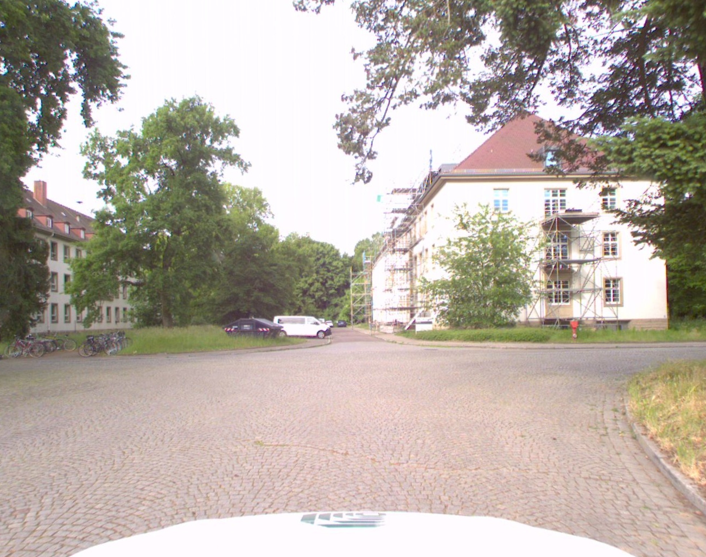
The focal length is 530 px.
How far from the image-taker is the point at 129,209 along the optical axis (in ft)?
151

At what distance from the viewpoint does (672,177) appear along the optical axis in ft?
20.0

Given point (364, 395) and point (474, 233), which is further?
point (474, 233)

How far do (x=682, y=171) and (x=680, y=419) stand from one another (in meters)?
2.76

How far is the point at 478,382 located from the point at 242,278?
2099 inches

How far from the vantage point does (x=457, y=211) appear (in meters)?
34.5

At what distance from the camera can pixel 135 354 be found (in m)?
25.9

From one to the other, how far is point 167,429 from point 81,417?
2237mm

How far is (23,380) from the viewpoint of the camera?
14908 mm

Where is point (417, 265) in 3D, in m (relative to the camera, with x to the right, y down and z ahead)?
(6.50, -1.21, 54.86)

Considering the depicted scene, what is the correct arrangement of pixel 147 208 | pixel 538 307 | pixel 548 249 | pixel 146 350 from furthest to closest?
1. pixel 147 208
2. pixel 538 307
3. pixel 548 249
4. pixel 146 350

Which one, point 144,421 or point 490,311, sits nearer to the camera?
point 144,421

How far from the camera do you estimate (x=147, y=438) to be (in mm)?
6610

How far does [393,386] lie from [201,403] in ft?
13.8

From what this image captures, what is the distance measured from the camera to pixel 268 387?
38.0 ft

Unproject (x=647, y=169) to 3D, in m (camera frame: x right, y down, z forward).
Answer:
(3.31, -1.20, 6.17)

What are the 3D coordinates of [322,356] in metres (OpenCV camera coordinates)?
(-1.28, 3.12, 20.88)

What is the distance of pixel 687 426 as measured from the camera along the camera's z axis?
5.91 metres

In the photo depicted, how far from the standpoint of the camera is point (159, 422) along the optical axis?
7.76 metres

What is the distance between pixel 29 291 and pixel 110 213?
47.1 feet

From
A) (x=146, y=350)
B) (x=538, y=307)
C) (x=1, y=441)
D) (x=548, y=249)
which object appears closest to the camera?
(x=1, y=441)

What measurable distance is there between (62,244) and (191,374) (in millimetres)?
54464

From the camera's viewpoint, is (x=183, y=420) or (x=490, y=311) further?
(x=490, y=311)
